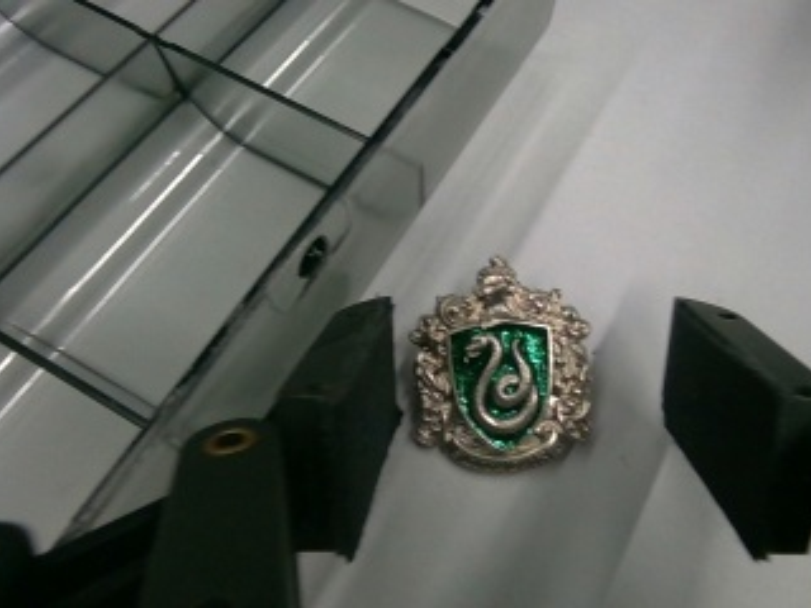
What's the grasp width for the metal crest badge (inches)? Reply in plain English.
Somewhere near 1.3 inches.
